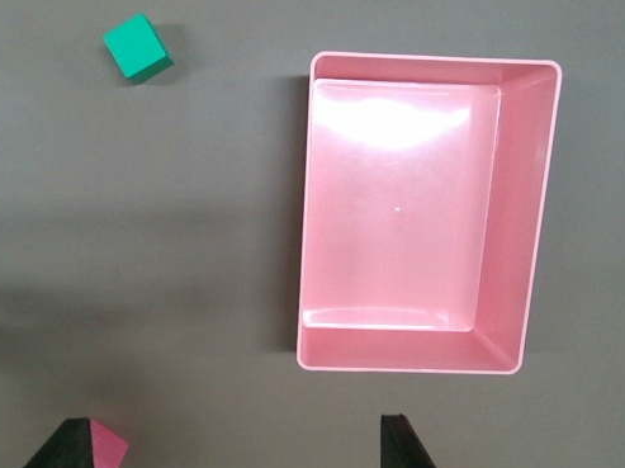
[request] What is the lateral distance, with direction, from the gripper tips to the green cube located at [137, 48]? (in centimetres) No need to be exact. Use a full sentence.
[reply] Relative to the jaws, the side-to-side position of the green cube located at [137, 48] is 12cm to the left.
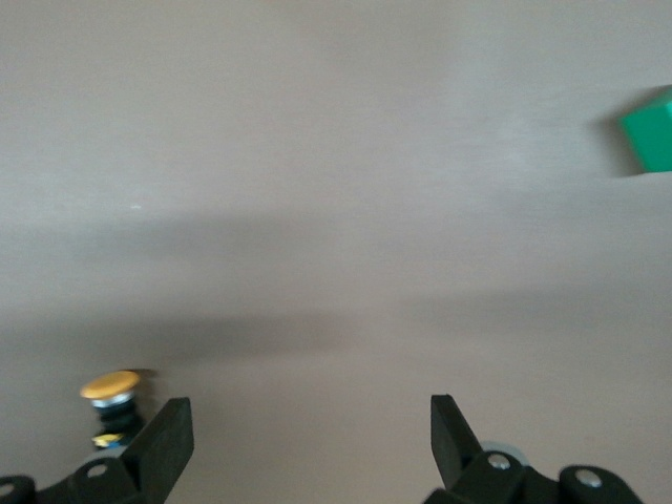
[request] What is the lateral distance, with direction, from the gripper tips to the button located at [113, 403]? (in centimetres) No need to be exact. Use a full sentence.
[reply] Relative to the jaws, the side-to-side position of the button located at [113, 403] is 16cm to the left.
